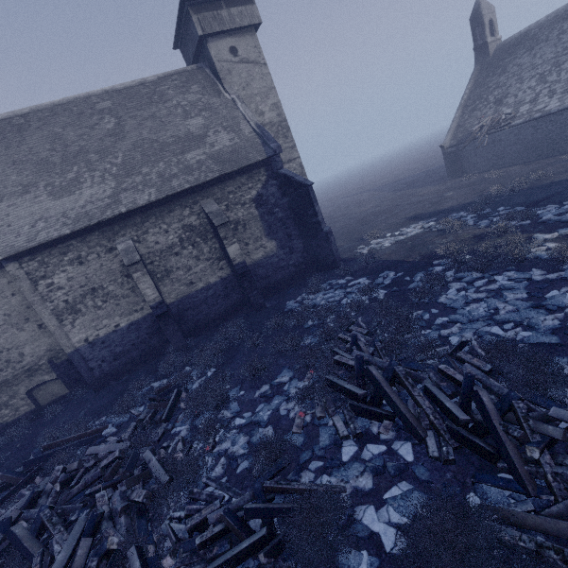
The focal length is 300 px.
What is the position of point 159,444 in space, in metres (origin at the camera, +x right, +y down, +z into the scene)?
(-3.57, 4.61, 8.58)

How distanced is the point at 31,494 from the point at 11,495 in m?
1.47

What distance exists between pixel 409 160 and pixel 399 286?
238ft

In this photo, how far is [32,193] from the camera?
13.5 m

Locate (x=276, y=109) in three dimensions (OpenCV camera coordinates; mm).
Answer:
(-444, -10502, 18399)

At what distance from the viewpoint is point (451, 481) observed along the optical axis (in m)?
4.71

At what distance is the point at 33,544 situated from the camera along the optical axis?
631cm

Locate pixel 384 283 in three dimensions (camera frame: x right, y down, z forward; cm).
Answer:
(419, -3, 1263)

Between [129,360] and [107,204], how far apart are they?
735 cm

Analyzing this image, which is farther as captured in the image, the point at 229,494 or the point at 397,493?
the point at 229,494

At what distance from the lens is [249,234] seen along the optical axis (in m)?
16.2

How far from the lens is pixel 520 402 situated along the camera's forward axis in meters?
4.86

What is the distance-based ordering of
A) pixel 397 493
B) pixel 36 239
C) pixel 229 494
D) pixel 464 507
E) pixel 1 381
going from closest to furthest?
pixel 464 507, pixel 397 493, pixel 229 494, pixel 36 239, pixel 1 381

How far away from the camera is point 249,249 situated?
53.5 feet

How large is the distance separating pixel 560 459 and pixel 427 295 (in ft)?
20.6

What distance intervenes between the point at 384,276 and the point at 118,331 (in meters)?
12.5

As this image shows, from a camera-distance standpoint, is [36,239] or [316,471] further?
[36,239]

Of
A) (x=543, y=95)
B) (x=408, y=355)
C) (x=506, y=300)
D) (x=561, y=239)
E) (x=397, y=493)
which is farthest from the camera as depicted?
(x=543, y=95)

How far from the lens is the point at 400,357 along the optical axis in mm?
7862

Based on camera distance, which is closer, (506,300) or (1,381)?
(506,300)

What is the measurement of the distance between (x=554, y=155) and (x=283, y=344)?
24661 mm

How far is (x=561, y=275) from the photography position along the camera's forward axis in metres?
8.32

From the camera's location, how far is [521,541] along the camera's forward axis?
11.5 ft
